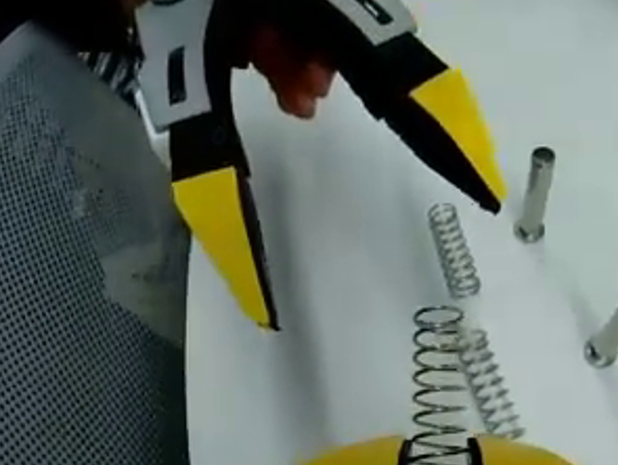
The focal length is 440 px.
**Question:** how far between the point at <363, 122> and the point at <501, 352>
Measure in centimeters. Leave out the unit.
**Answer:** 19.4

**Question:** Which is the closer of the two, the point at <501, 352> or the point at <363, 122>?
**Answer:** point at <501, 352>

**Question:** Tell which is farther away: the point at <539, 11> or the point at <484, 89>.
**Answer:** point at <539, 11>

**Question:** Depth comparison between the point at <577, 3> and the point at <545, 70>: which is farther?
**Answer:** point at <577, 3>

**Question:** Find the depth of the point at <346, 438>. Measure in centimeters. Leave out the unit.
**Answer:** 18.5

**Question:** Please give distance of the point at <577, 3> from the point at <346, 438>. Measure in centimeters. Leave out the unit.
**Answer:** 47.7

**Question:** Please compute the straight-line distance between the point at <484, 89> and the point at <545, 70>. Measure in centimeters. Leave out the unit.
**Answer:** 6.1

